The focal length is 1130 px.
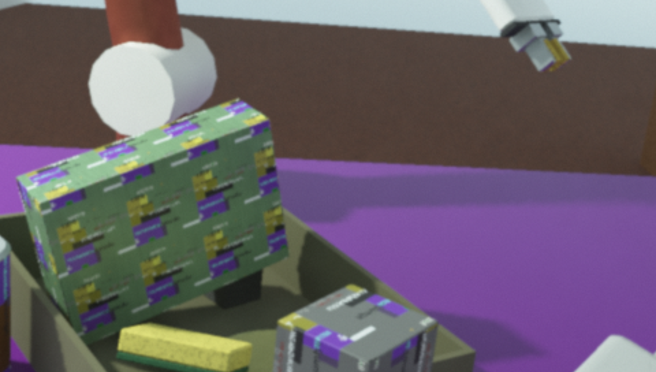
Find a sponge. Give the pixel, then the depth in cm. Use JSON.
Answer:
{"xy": [185, 352], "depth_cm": 93.0}

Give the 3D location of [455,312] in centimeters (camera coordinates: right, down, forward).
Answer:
(13.4, 13.2, 118.4)

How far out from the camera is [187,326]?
1.095m

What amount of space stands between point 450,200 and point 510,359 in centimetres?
41.0

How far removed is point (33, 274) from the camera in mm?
1152

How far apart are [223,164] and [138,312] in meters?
0.157

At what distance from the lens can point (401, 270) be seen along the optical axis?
1.268 m

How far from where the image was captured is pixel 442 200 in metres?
1.480

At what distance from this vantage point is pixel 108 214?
993mm

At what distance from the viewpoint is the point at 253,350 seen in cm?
103.5

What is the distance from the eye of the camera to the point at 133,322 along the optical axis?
1050 millimetres

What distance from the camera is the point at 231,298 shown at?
1.134 m

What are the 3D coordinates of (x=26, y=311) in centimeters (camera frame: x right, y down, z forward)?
(-26.4, 10.9, 100.2)
